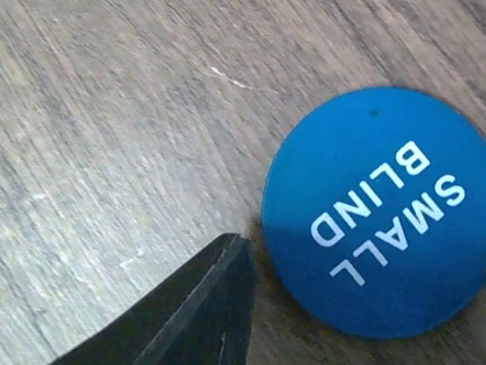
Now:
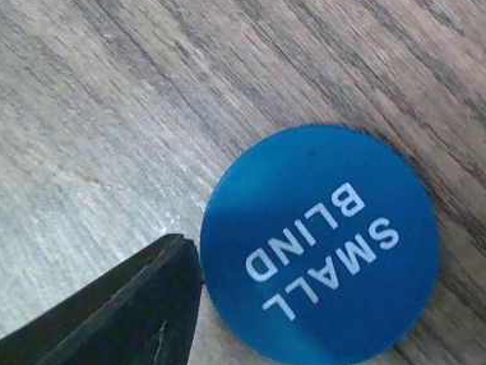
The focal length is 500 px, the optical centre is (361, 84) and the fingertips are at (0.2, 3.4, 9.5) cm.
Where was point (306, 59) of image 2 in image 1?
out of view
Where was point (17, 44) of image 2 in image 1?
out of view
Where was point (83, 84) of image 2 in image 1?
out of view
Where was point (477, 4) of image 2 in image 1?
out of view
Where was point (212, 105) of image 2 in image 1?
[366, 18]
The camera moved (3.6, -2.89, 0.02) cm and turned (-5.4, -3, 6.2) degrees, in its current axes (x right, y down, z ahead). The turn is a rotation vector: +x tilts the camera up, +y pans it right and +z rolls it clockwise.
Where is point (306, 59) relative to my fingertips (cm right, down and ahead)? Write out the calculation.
In image 1: out of view, so can't triangulate
Depth by eye ~ 10.4 cm
Right of the camera = (x - centre x) * depth / focal length = (306 - 361) * 10.4 / 500 = -1.1 cm
Down from the camera = (y - centre y) * depth / focal length = (59 - 84) * 10.4 / 500 = -0.5 cm
Offset = (right, down, depth) - fingertips = (-1.1, -0.5, 10.4) - (0.2, 3.4, 9.5) = (-1.3, -3.9, 0.9) cm
Is that point where the fingertips would close? no
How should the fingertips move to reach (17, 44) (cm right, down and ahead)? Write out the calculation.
In image 1: out of view, so can't triangulate
Depth by eye ~ 10.6 cm
Right of the camera = (x - centre x) * depth / focal length = (17 - 361) * 10.6 / 500 = -7.3 cm
Down from the camera = (y - centre y) * depth / focal length = (44 - 84) * 10.6 / 500 = -0.8 cm
Offset = (right, down, depth) - fingertips = (-7.3, -0.8, 10.6) - (0.2, 3.4, 9.5) = (-7.5, -4.2, 1.1) cm
Is that point where the fingertips would close? no
